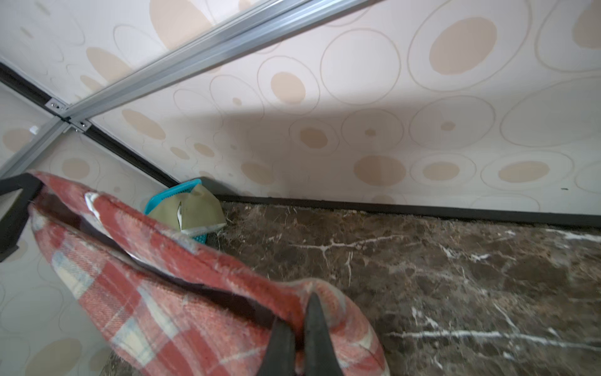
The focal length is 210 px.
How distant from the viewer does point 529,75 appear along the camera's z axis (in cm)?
23.0

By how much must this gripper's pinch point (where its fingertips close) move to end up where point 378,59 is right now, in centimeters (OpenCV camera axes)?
(9.8, -19.8, 16.7)

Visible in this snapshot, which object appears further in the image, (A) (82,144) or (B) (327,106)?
(A) (82,144)

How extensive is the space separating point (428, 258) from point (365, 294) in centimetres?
14.2

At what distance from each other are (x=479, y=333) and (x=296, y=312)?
42.5 centimetres

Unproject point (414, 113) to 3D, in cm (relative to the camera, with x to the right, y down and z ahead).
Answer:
(16.9, -10.1, 31.0)

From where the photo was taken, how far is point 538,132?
27.9 centimetres

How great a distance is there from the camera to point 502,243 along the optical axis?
1.248ft

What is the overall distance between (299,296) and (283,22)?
25.8 cm

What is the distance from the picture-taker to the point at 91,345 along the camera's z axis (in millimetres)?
642

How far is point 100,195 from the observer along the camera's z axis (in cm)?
13.2

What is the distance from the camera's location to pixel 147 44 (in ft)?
1.087

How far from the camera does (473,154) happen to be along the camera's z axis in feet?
1.120

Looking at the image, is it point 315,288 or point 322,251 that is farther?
point 322,251

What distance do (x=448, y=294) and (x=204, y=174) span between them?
727 mm

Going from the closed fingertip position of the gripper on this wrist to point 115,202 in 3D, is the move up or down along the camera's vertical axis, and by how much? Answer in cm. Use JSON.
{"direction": "up", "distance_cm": 4.1}

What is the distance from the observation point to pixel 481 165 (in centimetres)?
35.5

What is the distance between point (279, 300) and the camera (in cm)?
8.2

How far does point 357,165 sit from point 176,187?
0.640m

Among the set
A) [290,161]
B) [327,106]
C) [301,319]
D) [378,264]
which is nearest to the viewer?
[301,319]

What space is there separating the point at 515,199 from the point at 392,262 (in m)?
0.249

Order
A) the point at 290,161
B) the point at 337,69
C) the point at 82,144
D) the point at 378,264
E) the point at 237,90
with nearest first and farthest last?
the point at 337,69 < the point at 237,90 < the point at 378,264 < the point at 290,161 < the point at 82,144

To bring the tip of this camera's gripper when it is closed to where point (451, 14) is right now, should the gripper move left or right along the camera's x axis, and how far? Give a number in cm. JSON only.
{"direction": "right", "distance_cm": 14.9}

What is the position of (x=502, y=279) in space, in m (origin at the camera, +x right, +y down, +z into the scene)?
(0.345, 0.148, 0.357)

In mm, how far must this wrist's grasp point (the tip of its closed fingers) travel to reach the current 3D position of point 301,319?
16

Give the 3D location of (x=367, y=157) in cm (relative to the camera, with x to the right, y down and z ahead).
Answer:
(13.5, -5.4, 42.1)

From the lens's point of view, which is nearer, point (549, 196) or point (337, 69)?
point (337, 69)
